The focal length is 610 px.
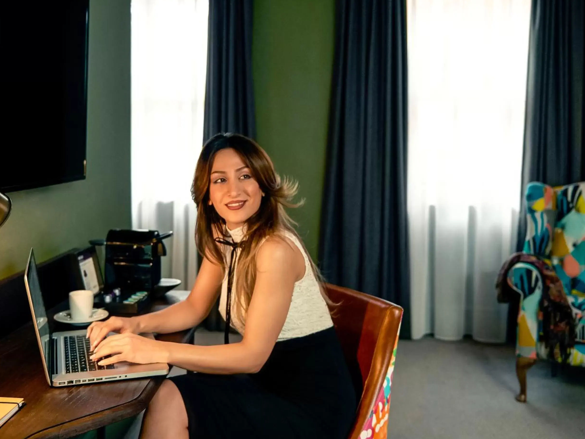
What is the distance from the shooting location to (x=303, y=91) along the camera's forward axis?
12.9 ft

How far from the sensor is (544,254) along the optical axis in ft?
11.1

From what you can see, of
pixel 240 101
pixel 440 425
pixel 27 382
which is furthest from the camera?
pixel 240 101

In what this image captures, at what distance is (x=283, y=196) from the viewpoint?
170cm

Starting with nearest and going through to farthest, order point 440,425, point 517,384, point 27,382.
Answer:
point 27,382 → point 440,425 → point 517,384

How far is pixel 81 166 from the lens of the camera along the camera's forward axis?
230 centimetres

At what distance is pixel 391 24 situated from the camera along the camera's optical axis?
3690 millimetres

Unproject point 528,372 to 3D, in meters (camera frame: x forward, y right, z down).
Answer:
(3.35, 1.28, 0.83)

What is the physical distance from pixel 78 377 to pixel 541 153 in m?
3.18

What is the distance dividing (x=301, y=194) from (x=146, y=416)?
107 inches

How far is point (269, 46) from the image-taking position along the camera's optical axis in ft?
12.8

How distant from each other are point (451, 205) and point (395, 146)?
521 mm

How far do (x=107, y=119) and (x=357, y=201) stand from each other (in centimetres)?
168

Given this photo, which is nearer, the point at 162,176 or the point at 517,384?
the point at 517,384

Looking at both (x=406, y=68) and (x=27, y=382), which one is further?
(x=406, y=68)

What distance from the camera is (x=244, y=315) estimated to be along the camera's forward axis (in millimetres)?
1640

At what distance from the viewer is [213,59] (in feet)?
12.3

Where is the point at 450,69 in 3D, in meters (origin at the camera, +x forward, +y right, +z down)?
(3.78, 0.97, -0.92)

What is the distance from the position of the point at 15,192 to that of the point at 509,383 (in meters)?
2.55

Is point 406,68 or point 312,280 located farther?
point 406,68

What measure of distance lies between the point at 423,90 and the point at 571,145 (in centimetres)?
93

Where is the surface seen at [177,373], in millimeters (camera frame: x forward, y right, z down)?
(3109, -583, 780)

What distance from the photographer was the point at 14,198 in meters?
1.86
